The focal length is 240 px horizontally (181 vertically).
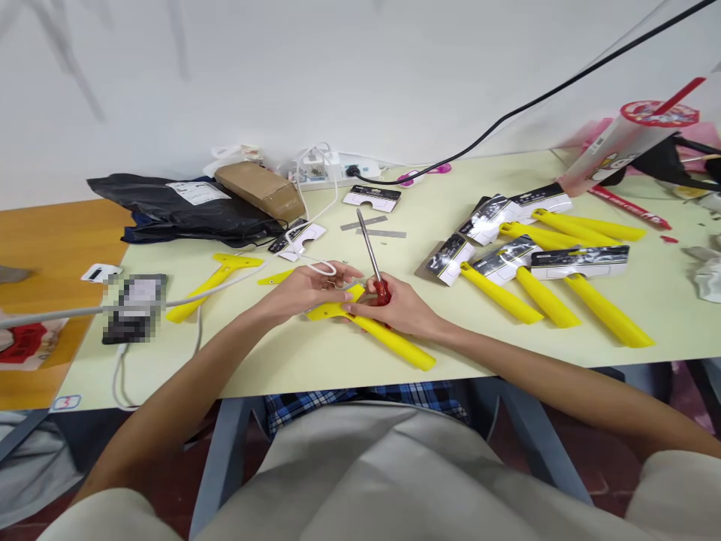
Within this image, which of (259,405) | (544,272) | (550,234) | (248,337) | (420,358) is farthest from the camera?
(259,405)

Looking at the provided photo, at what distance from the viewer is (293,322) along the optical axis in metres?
0.384

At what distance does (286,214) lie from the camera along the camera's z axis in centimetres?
48.0

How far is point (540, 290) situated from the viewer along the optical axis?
383mm

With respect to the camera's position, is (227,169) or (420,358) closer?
(420,358)

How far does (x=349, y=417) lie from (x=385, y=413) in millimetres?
65

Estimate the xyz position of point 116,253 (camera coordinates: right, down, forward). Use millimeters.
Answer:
(-670, -62, 618)

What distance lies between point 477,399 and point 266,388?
0.481 meters

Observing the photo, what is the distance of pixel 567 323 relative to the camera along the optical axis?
0.362 m

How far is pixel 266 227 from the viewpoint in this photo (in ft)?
1.506

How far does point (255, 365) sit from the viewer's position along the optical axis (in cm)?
36.1

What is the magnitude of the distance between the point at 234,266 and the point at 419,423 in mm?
488

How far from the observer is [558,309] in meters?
0.367

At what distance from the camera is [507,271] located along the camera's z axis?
1.334ft

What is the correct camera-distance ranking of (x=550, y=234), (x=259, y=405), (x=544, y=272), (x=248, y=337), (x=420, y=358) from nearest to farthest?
(x=248, y=337) < (x=420, y=358) < (x=544, y=272) < (x=550, y=234) < (x=259, y=405)

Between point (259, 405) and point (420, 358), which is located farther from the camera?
point (259, 405)

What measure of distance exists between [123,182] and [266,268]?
0.360m

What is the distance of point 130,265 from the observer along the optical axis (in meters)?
0.474

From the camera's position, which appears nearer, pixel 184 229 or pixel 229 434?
pixel 184 229

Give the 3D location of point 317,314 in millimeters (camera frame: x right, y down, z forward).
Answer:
(-65, 88, 353)

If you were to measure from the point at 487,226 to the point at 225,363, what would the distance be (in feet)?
1.633

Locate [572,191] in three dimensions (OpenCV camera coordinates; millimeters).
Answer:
(431, -214, 503)

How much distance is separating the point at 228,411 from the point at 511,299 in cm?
56.3
